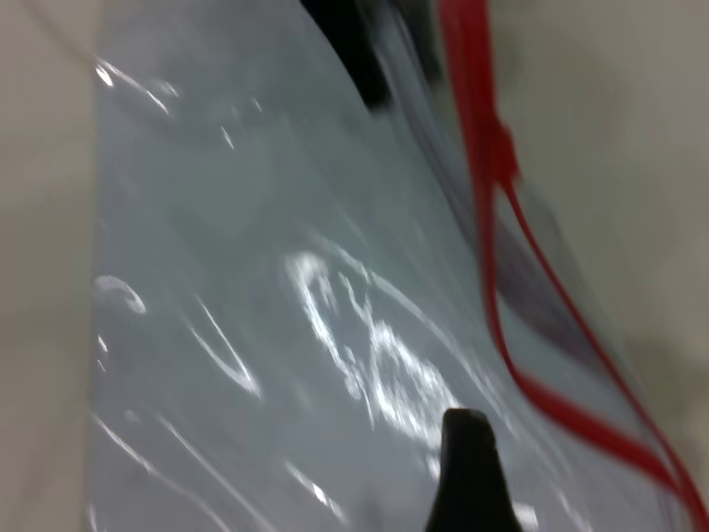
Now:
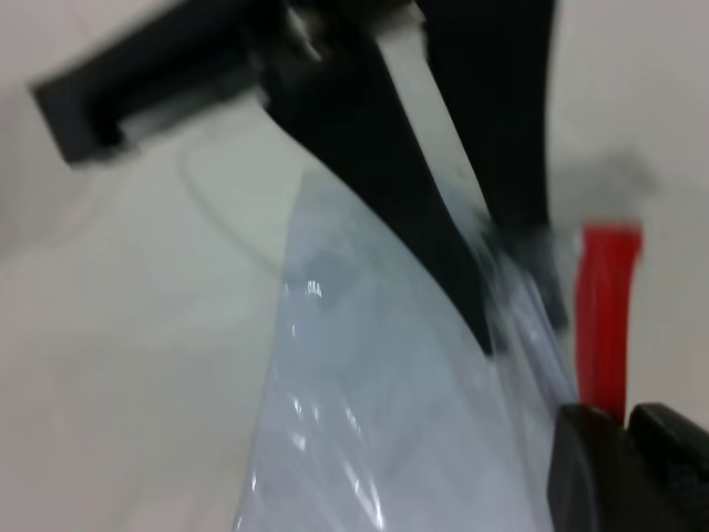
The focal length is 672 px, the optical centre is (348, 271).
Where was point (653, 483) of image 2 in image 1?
on the gripper
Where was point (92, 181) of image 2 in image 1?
out of view
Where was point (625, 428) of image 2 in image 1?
on the gripper
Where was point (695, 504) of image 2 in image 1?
on the gripper
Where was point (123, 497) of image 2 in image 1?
out of view
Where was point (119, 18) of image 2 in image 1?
out of view
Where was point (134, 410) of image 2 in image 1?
out of view
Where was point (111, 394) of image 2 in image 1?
out of view
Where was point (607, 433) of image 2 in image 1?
on the gripper
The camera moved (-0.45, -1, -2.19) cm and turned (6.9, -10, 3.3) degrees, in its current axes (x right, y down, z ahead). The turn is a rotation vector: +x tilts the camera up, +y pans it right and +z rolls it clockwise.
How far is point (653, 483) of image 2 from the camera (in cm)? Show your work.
Same point in image 1: it moves with the camera, so can't triangulate
Depth ~ 9.7 cm
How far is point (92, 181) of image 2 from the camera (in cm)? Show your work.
Same point in image 1: out of view, so can't triangulate
Depth ~ 36.6 cm
